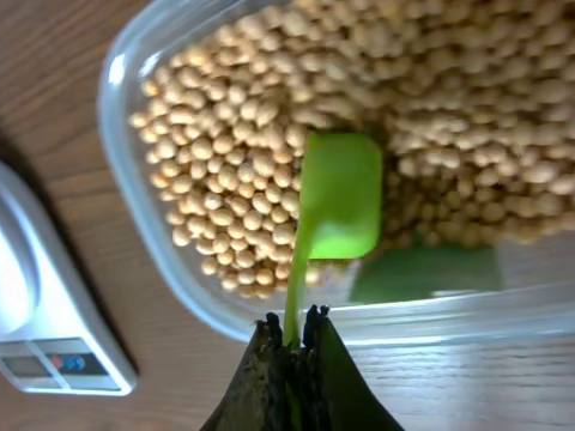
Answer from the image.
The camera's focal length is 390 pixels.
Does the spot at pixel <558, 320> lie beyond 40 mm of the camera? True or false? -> True
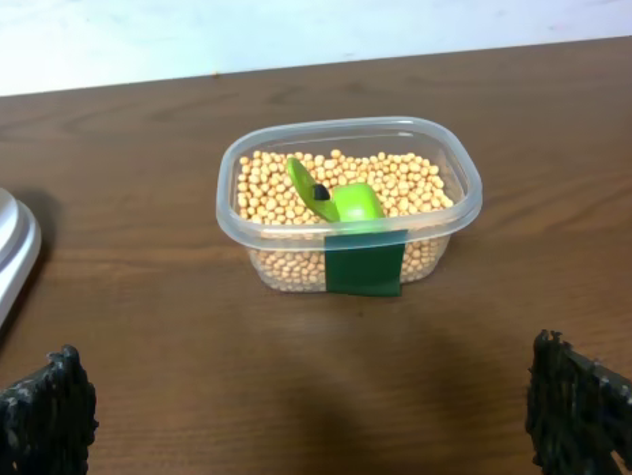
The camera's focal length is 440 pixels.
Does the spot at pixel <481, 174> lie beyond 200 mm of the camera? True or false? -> True
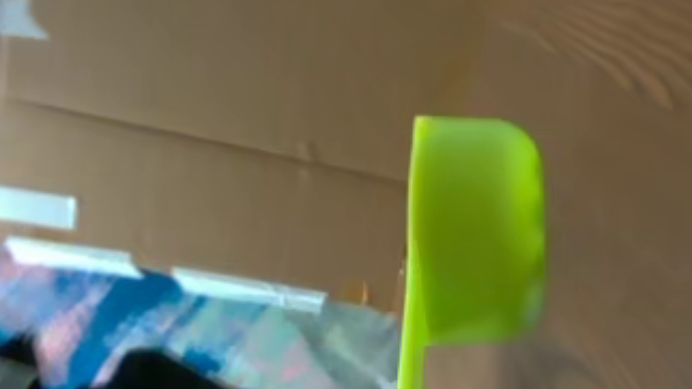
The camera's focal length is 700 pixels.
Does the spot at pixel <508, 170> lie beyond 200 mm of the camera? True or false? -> False
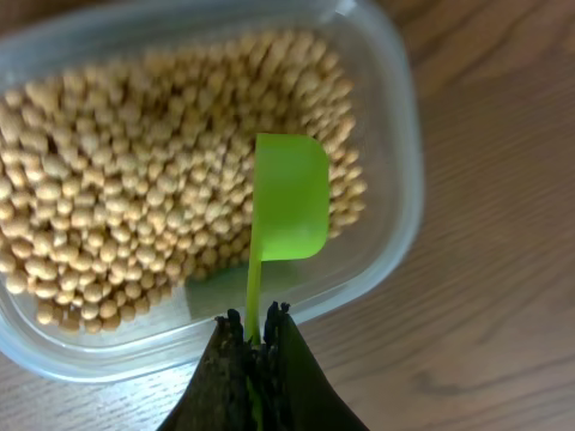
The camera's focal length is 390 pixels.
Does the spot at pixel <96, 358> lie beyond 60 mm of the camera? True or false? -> True
